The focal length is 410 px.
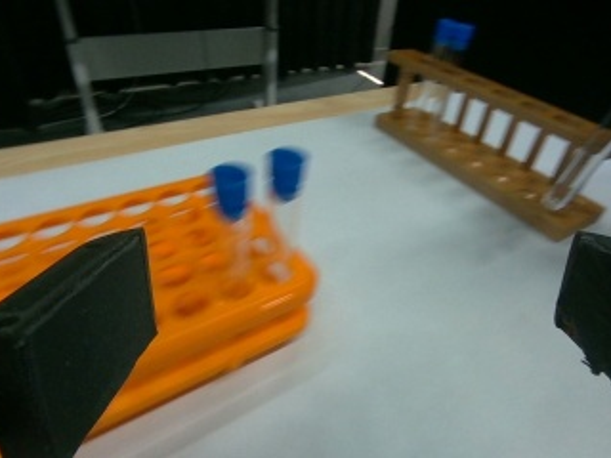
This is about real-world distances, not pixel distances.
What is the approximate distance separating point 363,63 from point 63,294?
2.866 m

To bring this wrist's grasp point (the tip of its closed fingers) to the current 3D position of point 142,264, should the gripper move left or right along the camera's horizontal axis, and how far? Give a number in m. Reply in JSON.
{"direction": "left", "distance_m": 0.044}

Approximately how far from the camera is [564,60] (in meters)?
0.996

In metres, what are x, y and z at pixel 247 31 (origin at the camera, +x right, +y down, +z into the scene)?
(-0.236, -0.806, 1.686)

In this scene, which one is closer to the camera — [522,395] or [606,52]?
[522,395]

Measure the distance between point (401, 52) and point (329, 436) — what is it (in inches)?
15.16

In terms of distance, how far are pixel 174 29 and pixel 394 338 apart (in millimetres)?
1998

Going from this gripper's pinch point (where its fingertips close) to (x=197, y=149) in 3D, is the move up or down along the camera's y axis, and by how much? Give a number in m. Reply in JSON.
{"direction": "up", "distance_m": 0.085}

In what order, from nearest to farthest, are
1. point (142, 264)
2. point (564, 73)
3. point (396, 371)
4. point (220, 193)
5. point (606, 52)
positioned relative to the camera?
point (142, 264), point (220, 193), point (396, 371), point (606, 52), point (564, 73)

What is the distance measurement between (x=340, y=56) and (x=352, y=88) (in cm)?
30.4

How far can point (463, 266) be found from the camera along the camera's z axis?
30.3 centimetres

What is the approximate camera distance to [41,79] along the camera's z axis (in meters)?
1.831

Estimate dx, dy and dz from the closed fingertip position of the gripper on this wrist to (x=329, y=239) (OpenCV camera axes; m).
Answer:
(0.005, 0.001, 0.202)

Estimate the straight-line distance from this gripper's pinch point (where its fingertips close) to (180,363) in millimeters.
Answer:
121

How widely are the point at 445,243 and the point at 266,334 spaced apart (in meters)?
0.175

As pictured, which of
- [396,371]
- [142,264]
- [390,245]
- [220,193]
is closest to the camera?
[142,264]

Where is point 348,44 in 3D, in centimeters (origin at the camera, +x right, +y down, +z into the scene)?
(26.6, -113.1, 252.7)

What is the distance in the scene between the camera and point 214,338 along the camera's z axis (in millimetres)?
191

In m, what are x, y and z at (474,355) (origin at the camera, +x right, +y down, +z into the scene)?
(0.100, 0.075, 0.241)

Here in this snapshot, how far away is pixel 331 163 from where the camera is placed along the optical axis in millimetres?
410

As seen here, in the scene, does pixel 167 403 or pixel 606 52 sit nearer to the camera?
pixel 167 403

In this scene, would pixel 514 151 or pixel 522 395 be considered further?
pixel 514 151

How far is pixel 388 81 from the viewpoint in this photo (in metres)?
1.568

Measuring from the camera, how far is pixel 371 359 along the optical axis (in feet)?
0.767

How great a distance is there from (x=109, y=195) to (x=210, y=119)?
21.0 centimetres

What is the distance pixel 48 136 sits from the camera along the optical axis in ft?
5.488

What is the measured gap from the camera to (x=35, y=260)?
0.210 metres
